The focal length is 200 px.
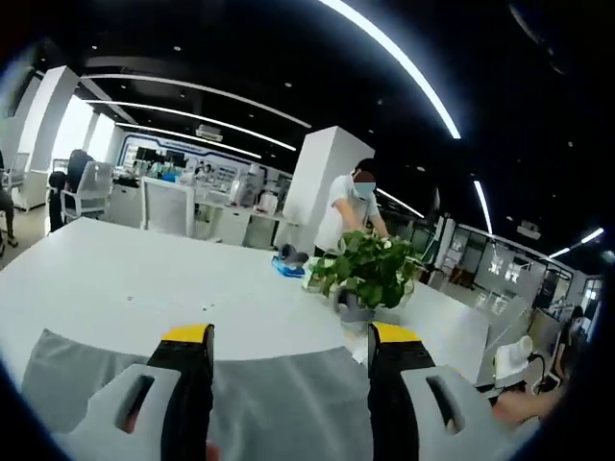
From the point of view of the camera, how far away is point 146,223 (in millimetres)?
1084

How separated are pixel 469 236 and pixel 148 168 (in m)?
9.860

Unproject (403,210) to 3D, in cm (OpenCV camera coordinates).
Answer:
(326.3, -70.9, 573.5)

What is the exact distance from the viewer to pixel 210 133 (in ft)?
18.128

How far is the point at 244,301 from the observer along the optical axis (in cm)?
57.0

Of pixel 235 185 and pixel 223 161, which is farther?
pixel 223 161

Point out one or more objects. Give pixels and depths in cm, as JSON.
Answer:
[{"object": "towel", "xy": [289, 404], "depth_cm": 25.3}]

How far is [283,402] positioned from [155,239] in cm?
84.2

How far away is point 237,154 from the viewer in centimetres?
625.9

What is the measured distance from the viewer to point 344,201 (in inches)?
57.18

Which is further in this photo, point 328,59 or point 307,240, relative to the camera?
point 307,240

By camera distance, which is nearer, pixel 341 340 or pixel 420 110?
pixel 341 340

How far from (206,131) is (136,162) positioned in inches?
95.58

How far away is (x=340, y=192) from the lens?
1.522 metres

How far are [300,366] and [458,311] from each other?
1.179 meters

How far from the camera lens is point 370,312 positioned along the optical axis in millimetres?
547

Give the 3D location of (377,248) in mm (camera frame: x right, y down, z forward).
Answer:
(270, 50, 662)

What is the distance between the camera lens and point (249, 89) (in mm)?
2911
